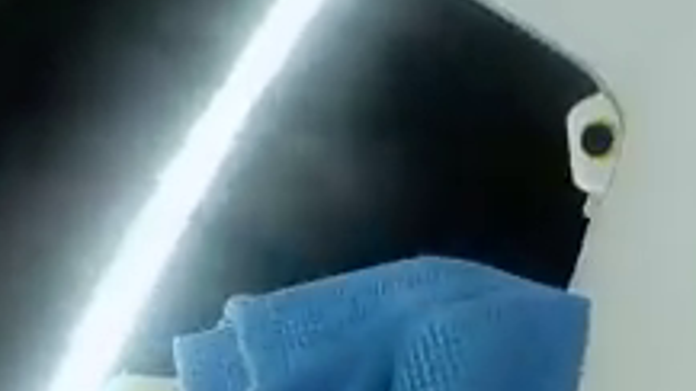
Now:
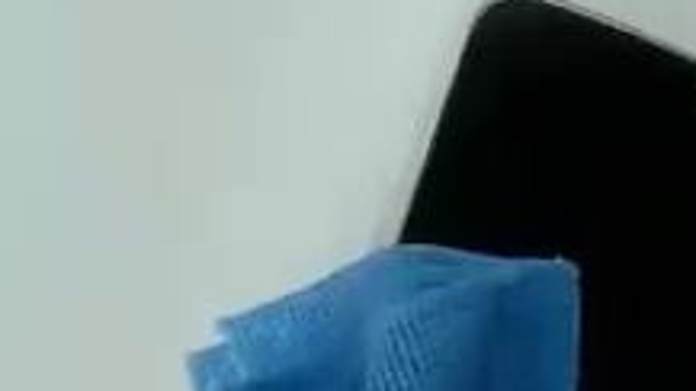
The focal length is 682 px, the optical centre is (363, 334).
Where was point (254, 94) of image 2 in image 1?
out of view
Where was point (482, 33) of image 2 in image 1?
out of view
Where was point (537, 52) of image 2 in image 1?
out of view
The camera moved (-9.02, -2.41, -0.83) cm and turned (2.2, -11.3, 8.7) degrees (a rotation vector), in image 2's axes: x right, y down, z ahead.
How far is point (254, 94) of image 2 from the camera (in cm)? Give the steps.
Same point in image 1: out of view, so can't triangulate
Estimated depth ~ 16.3 cm
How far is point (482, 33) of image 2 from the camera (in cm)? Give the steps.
Same point in image 1: out of view, so can't triangulate
Estimated depth ~ 16.7 cm
